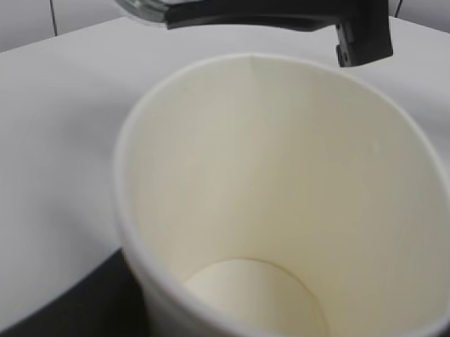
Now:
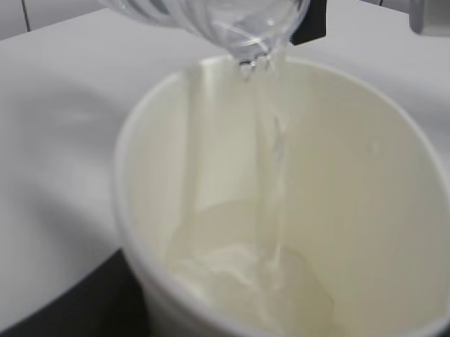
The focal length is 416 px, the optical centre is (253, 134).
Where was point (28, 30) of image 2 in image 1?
[56, 34]
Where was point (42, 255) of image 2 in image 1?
[76, 250]
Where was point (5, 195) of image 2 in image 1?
[40, 192]
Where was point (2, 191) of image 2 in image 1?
[36, 187]
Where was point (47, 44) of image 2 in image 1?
[74, 48]
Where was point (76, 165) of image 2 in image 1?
[106, 164]
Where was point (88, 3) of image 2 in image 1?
[110, 11]
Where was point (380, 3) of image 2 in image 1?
[396, 15]
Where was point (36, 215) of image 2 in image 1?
[69, 211]
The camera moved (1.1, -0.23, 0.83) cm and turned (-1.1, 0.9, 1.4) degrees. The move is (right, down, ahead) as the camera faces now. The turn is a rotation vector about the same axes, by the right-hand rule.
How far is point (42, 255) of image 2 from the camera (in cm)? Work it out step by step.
Same point in image 1: (76, 250)
Lens distortion: small
Without the rotation = (76, 250) rotated by (1.1, -0.9, -1.4) degrees = (72, 247)
Shift in x = 72 - 42 = 30 px
Pixels from centre = 72 - 253 = -181 px
Depth = (focal length × move right - pixels from centre × move ahead) / shift = (416 × 1.1 - (-181) × 0.83) / 30 = (457.6 - (-150.23)) / 30 = 607.83 / 30 = 20.3 cm
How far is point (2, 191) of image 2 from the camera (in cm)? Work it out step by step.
Same point in image 1: (36, 187)
Lens distortion: small
Without the rotation = (36, 187) rotated by (1.1, -0.9, -1.4) degrees = (29, 185)
Shift in x = 29 - 2 = 27 px
Pixels from centre = 29 - 253 = -224 px
Depth = (focal length × move right - pixels from centre × move ahead) / shift = (416 × 1.1 - (-224) × 0.83) / 27 = (457.6 - (-185.92)) / 27 = 643.52 / 27 = 23.8 cm
